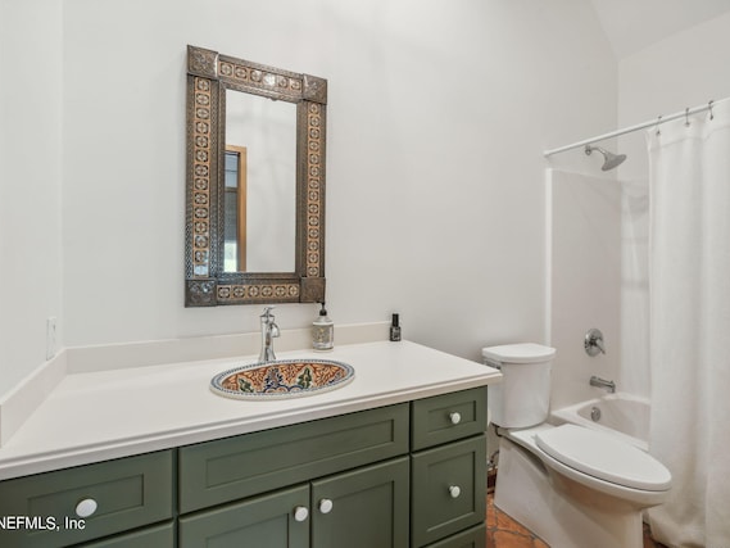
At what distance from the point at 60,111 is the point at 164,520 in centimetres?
121

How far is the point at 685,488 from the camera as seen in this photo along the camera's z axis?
1.69 m

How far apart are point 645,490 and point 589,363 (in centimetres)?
117

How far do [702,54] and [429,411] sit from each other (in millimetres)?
2665

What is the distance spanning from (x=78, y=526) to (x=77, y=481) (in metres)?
0.10

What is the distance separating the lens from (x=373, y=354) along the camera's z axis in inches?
60.5

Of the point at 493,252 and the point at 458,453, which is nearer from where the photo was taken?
the point at 458,453

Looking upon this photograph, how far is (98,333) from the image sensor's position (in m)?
1.24

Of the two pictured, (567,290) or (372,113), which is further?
(567,290)

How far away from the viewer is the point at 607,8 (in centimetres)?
246

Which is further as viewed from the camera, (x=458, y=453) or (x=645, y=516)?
(x=645, y=516)

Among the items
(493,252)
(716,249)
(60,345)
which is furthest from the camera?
(493,252)

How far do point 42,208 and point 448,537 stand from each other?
61.6 inches

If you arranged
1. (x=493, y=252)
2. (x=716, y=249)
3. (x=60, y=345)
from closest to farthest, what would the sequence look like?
(x=60, y=345)
(x=716, y=249)
(x=493, y=252)

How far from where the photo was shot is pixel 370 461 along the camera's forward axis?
1103 millimetres

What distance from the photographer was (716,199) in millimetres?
1634

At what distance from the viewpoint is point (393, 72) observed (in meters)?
1.78

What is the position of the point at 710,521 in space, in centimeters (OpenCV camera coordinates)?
(138, 99, 158)

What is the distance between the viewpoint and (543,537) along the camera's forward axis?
1736 mm

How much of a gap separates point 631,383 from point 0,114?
10.3ft

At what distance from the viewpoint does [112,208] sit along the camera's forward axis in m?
1.25

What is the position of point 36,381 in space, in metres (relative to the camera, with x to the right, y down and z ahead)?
(-0.81, 0.26, 0.92)

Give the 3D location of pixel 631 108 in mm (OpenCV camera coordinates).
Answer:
(1763, -1097, 2594)
